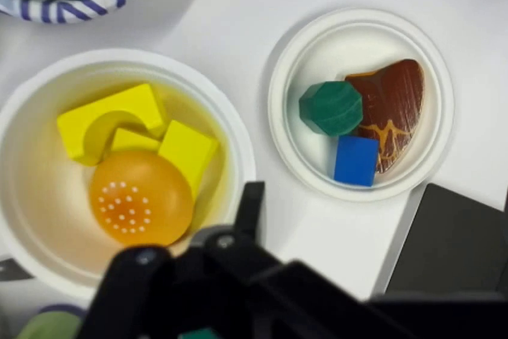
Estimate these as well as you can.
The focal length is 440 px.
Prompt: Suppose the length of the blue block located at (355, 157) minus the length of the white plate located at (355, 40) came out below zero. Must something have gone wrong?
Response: no

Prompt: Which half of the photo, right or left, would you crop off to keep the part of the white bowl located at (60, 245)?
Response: right

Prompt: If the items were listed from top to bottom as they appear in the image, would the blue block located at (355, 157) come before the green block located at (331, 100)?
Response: no

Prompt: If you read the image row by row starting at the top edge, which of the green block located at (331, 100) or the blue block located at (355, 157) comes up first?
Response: the green block

